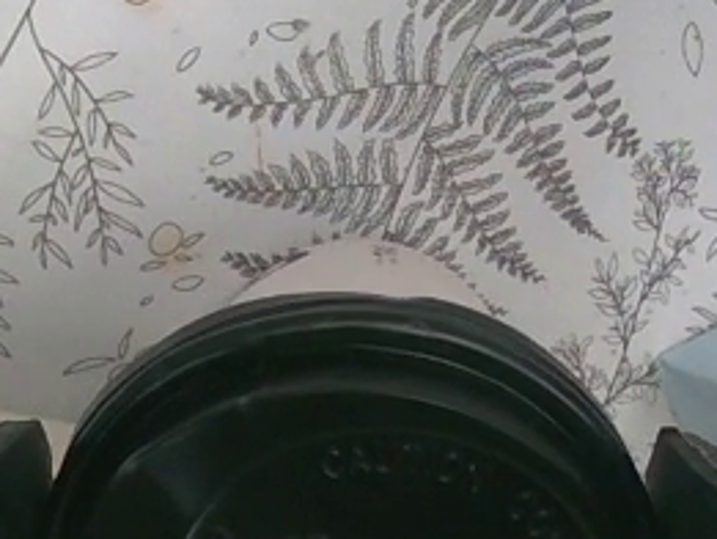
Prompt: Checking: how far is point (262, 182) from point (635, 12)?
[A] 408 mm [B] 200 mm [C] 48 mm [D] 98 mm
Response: D

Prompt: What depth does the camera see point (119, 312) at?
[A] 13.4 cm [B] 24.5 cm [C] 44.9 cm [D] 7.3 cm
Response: B

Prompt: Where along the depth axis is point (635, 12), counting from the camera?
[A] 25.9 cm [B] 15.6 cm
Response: A

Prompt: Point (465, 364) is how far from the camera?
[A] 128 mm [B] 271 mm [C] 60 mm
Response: A

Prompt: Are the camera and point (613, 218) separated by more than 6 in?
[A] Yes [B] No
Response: A

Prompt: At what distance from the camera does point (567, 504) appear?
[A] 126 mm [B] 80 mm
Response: A

